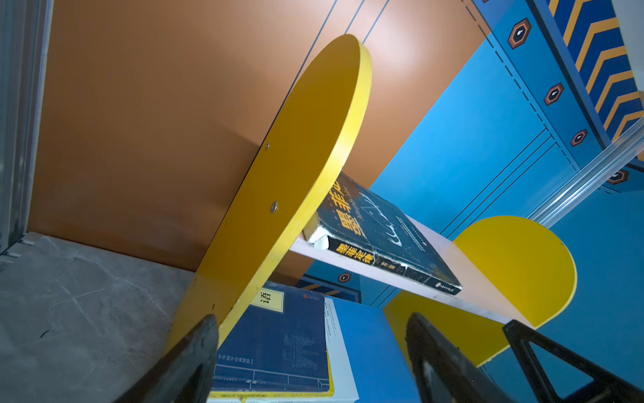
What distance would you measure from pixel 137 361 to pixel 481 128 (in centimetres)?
82.5

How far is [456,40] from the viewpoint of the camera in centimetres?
42.0

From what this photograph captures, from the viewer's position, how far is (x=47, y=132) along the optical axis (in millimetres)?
374

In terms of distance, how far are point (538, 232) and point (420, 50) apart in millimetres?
386

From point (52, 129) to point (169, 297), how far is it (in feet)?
1.15

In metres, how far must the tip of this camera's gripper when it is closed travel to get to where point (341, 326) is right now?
0.46

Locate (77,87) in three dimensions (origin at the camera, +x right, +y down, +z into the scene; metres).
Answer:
(-0.370, -0.161, 0.353)

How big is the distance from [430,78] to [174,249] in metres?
0.66

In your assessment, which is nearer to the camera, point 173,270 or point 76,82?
point 76,82

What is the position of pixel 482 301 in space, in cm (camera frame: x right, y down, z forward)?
(24.3, 13.9, 32.4)

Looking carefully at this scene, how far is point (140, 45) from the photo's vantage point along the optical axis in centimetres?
34.2

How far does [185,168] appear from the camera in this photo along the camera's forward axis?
447 mm

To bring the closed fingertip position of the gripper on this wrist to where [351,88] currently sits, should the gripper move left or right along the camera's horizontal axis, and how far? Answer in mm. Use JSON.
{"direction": "right", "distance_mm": 26}

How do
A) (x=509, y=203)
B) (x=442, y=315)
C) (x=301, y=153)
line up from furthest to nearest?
(x=509, y=203), (x=442, y=315), (x=301, y=153)

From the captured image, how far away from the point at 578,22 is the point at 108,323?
1.03m

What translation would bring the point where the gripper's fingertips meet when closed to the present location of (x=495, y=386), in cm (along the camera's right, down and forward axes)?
(5.0, -0.4, -3.4)

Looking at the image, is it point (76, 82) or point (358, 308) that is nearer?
point (76, 82)

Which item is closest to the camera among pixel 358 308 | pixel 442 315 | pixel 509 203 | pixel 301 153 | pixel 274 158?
pixel 301 153

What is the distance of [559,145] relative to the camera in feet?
2.00

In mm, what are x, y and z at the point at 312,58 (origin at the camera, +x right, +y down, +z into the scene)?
(-2, -226, 392)

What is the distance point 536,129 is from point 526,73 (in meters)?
0.16

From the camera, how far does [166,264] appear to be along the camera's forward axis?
0.55 meters

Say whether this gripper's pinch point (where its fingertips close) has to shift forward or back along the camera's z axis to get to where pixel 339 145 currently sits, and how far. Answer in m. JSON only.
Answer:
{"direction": "forward", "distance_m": 0.047}

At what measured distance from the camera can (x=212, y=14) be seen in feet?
1.11

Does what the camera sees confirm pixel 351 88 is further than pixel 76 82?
No

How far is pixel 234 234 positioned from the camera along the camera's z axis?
0.892 ft

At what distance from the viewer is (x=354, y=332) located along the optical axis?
51.0 cm
